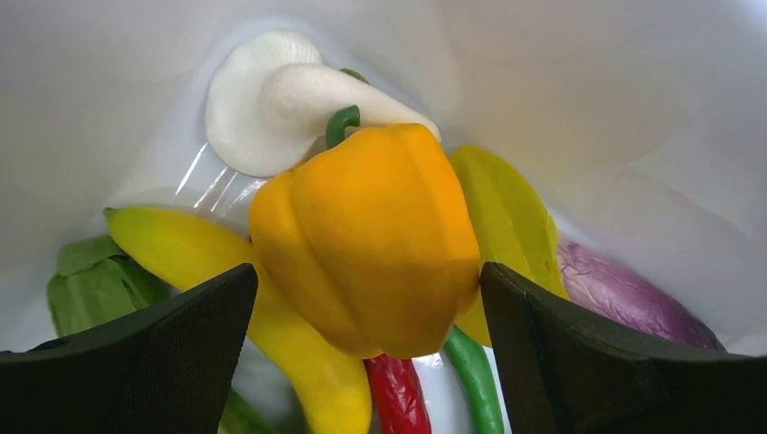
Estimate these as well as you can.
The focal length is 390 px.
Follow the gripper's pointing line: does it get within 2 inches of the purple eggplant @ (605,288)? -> no
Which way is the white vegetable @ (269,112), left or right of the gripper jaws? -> The answer is left.
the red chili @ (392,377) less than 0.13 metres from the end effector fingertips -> yes
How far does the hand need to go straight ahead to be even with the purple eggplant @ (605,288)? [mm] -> Something like 20 millimetres.
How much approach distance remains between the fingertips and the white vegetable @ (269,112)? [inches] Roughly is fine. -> Something like 2 inches.
